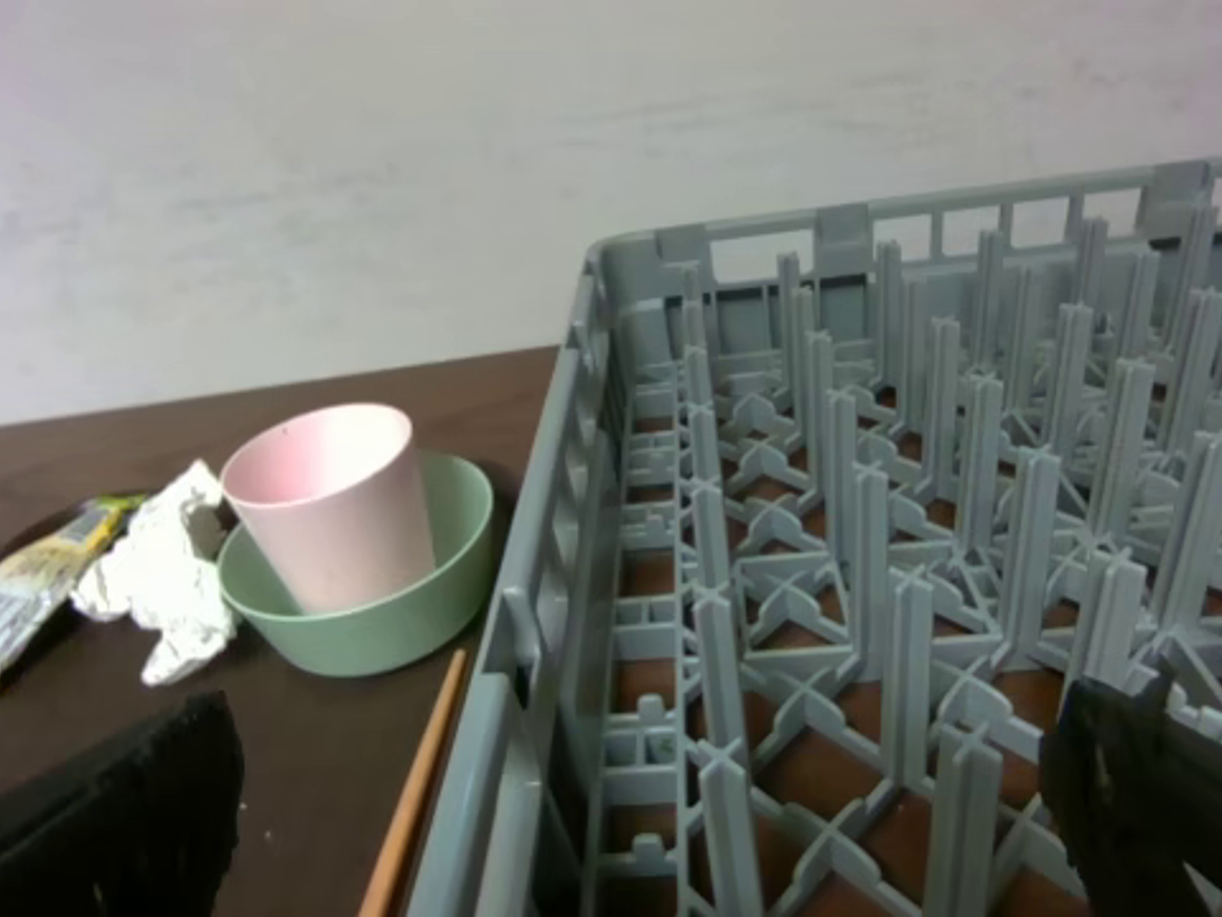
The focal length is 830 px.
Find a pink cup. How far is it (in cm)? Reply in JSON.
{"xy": [357, 508], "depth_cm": 30.5}
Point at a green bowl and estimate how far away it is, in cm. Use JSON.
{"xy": [372, 638], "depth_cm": 31.8}
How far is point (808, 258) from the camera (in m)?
0.505
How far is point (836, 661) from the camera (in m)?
0.302
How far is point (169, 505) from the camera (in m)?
0.385
